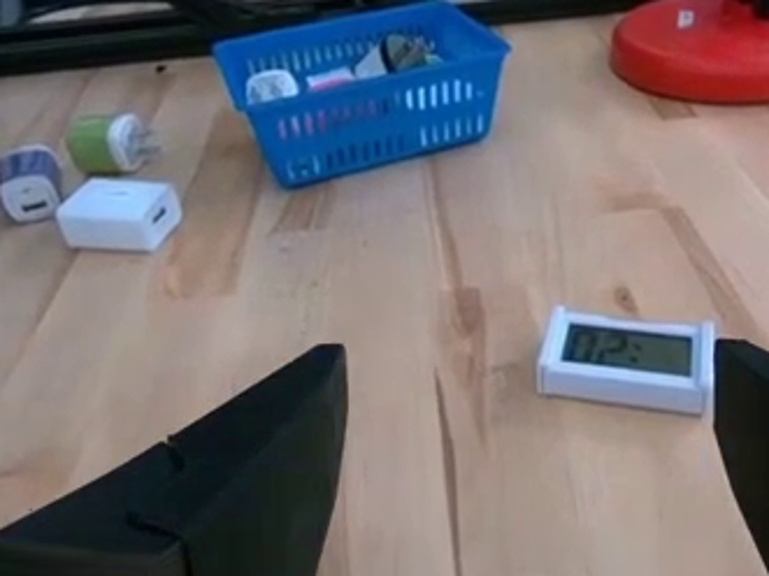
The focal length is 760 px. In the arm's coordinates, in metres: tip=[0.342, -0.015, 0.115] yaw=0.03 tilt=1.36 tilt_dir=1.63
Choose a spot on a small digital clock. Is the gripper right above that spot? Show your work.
Small digital clock: pixel (626, 363)
Spot straight below the gripper: below the picture
Gap right in the picture ≈ 0.034 m
Gap up in the picture ≈ 0.128 m
Picture right, in the arm's axes = (cos(yaw), sin(yaw)) = (cos(0.03), sin(0.03)) = (1.000, 0.030)
Picture up, in the arm's axes = (-sin(yaw), cos(yaw)) = (-0.030, 1.000)
Move = gap right * picture right + gap up * picture up = 0.034 * (1.000, 0.030) + 0.128 * (-0.030, 1.000) = (0.030, 0.129) m
Goal = tip + move = (0.342, -0.015) + (0.030, 0.129) = (0.372, 0.114) m
Distance to move = sqrt(0.030^2 + 0.129^2) = 0.132 m
Lined up (within 0.02 m)? 0.132 >= 0.02, so no
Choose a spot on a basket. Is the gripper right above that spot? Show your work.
Basket: pixel (372, 121)
Spot straight below the gripper: below the picture
Gap right in the picture ≈ -0.074 m
Gap up in the picture ≈ 0.301 m
Picture right, in the arm's axes = (cos(yaw), sin(yaw)) = (cos(0.03), sin(0.03)) = (1.000, 0.030)
Picture up, in the arm's axes = (-sin(yaw), cos(yaw)) = (-0.030, 1.000)
Move = gap right * picture right + gap up * picture up = -0.074 * (1.000, 0.030) + 0.301 * (-0.030, 1.000) = (-0.083, 0.299) m
Goal = tip + move = (0.342, -0.015) + (-0.083, 0.299) = (0.259, 0.284) m
Distance to move = sqrt((-0.083)^2 + 0.299^2) = 0.310 m
Lined up (within 0.02 m)? 0.310 >= 0.02, so no
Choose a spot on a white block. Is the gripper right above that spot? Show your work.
White block: pixel (119, 214)
Spot straight below the gripper: below the picture
Gap right in the picture ≈ -0.195 m
Gap up in the picture ≈ 0.240 m
Picture right, in the arm's axes = (cos(yaw), sin(yaw)) = (cos(0.03), sin(0.03)) = (1.000, 0.030)
Picture up, in the arm's axes = (-sin(yaw), cos(yaw)) = (-0.030, 1.000)
Move = gap right * picture right + gap up * picture up = -0.195 * (1.000, 0.030) + 0.240 * (-0.030, 1.000) = (-0.202, 0.234) m
Goal = tip + move = (0.342, -0.015) + (-0.202, 0.234) = (0.140, 0.219) m
Distance to move = sqrt((-0.202)^2 + 0.234^2) = 0.309 m
Lined up (within 0.02 m)? 0.309 >= 0.02, so no
